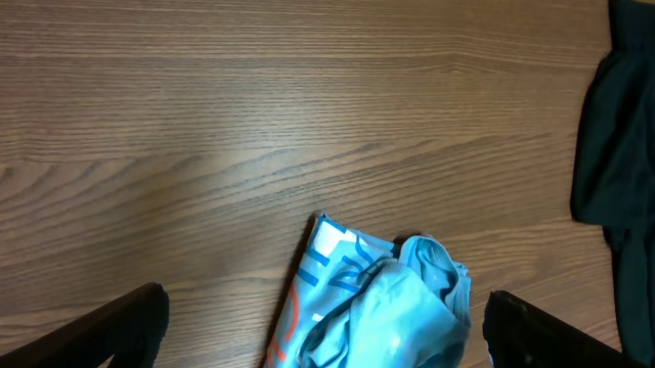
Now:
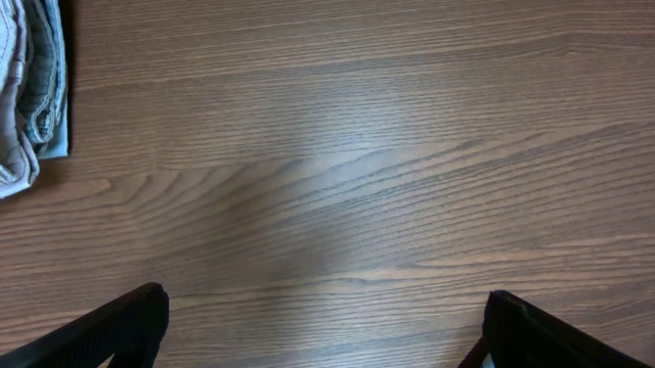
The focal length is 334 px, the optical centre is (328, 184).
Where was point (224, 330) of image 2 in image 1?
hidden
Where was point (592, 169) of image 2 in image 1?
[469, 173]
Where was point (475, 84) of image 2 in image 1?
[375, 91]
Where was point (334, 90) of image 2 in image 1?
[238, 86]
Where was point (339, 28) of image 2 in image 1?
[245, 22]
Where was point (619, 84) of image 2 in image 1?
[490, 102]
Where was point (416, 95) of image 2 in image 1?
[320, 97]
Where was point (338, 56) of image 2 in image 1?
[243, 51]
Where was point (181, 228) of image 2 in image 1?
[53, 229]
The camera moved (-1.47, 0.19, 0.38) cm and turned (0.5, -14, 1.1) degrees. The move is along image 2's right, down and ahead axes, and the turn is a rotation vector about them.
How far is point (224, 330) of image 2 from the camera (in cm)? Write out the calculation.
Match in image 1: hidden, so can't triangulate
Depth by eye ≈ 32.7 cm
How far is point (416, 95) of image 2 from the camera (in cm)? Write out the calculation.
Match in image 1: (320, 97)
Lens distortion: small
Without the rotation = (320, 97) rotated by (-0.5, 14, -1.1) degrees = (401, 97)
Disparity in x = 401 - 416 = -15 px
Pixels from centre = 401 - 328 = 73 px
Depth = (focal length · move right - pixels from centre · move ahead) / disparity = (334 · (-1.47) - 73 · 0.38) / (-15) = (-490.98 - 27.74) / (-15) = -518.72 / (-15) = 34.6 cm
